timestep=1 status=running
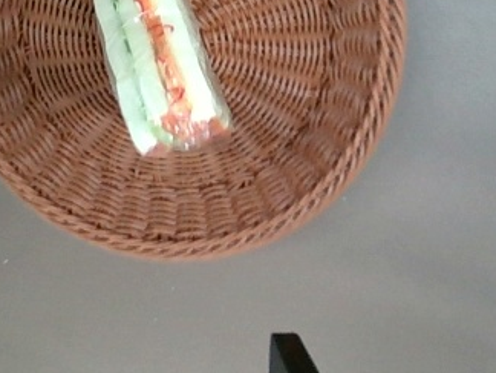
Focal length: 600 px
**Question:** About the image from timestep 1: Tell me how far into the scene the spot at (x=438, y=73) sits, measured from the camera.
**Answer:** 17.2 in.

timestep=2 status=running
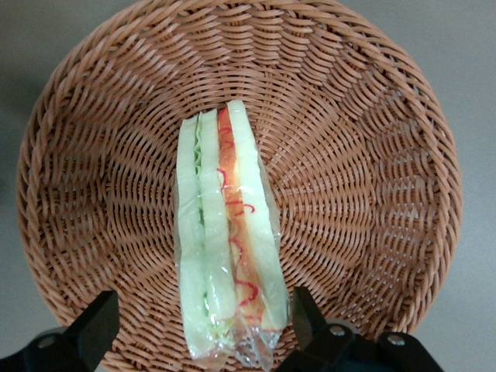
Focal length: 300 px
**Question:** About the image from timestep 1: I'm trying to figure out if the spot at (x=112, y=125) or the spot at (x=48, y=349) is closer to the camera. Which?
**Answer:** The spot at (x=112, y=125).

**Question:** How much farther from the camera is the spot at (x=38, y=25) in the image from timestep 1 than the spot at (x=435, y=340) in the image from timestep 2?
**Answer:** 4.8 in.

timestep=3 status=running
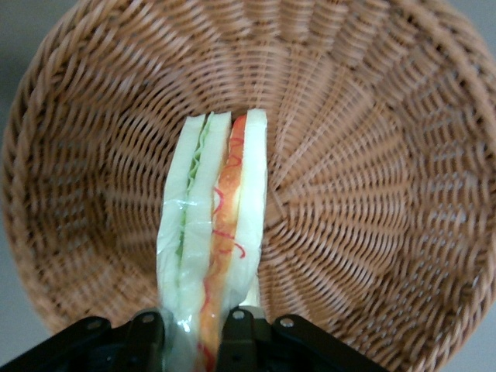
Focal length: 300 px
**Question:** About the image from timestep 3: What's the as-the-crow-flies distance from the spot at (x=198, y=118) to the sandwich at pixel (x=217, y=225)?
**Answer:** 2.9 in.

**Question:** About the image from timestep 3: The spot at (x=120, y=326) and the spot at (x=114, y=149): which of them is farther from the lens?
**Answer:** The spot at (x=114, y=149).

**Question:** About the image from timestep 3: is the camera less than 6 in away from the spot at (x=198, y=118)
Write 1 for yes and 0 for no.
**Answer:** 0

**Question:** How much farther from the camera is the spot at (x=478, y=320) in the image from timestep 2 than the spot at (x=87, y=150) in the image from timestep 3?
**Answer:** 3.0 in.

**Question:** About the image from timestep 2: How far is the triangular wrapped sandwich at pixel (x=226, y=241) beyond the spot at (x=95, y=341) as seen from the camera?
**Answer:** 1.1 in.

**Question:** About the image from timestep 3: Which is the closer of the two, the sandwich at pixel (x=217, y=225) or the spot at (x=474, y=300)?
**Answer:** The sandwich at pixel (x=217, y=225).

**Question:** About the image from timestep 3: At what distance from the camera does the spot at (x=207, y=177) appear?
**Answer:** 6.0 in.

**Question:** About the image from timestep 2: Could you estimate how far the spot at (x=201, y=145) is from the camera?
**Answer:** 7.2 in.

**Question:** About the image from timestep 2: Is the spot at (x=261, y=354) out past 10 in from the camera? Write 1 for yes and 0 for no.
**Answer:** 0

